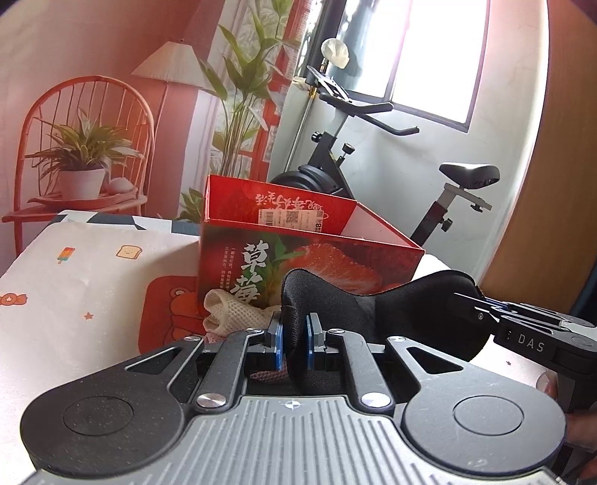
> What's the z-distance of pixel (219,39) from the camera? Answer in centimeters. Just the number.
65.9
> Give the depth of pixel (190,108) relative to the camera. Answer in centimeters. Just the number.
73.1
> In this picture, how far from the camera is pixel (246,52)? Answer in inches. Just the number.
29.6
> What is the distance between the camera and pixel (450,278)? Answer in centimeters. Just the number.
21.6
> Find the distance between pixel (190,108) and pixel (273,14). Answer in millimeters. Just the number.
473
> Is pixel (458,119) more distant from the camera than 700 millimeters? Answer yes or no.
yes
